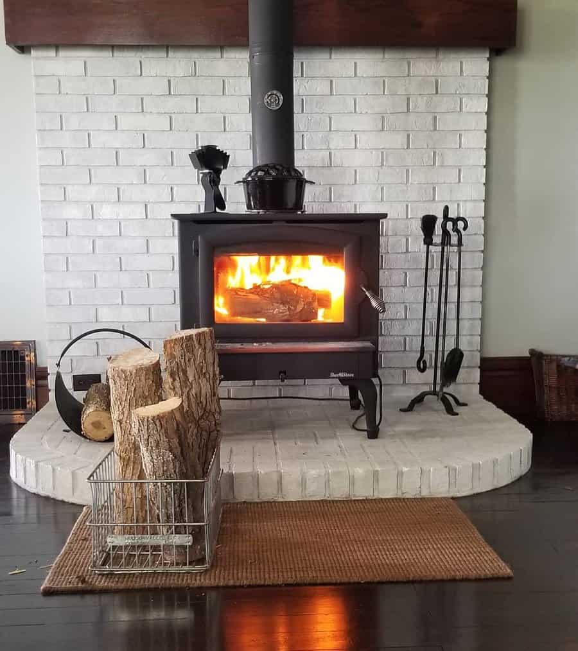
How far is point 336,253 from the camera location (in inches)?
106

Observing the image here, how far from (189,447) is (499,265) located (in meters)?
1.98

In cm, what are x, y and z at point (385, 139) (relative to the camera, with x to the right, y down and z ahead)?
(42, -81, 322)

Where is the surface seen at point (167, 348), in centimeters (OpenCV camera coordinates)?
(-35, 7, 214)

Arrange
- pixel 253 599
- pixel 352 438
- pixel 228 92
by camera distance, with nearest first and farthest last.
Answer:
1. pixel 253 599
2. pixel 352 438
3. pixel 228 92

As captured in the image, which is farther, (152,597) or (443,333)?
(443,333)

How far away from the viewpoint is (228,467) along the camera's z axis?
2.37 meters

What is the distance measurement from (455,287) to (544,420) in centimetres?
73

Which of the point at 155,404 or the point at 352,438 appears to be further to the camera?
the point at 352,438

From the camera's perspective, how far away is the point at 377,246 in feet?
8.82

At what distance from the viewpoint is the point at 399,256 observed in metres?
3.28

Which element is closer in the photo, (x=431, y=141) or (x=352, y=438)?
(x=352, y=438)

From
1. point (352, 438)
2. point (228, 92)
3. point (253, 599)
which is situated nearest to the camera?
point (253, 599)

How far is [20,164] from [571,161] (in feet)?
8.08

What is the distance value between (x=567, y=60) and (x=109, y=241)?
218 cm

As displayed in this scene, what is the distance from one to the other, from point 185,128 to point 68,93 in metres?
0.51

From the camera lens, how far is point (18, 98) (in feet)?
10.5

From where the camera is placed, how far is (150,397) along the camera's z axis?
2059mm

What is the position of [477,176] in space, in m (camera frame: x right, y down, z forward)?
(0.83, -0.66, 3.26)

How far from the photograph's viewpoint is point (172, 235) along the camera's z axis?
322 cm

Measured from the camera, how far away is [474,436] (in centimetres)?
270

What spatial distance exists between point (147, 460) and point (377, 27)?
212 centimetres

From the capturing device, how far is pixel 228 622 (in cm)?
166
